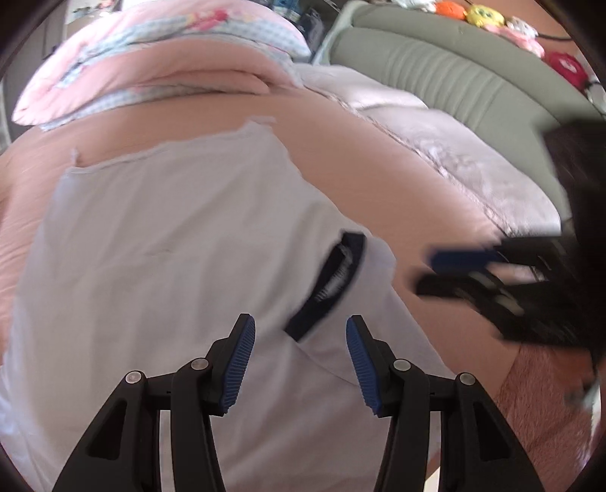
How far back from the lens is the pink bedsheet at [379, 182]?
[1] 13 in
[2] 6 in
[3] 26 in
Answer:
1
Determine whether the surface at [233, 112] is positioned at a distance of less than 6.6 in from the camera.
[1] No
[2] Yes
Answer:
1
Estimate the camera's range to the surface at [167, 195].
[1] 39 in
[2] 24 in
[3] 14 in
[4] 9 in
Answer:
4
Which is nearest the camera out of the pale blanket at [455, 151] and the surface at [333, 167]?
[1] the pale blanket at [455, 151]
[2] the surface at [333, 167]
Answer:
2
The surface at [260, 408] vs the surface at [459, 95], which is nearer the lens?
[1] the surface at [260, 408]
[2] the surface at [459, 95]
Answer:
1
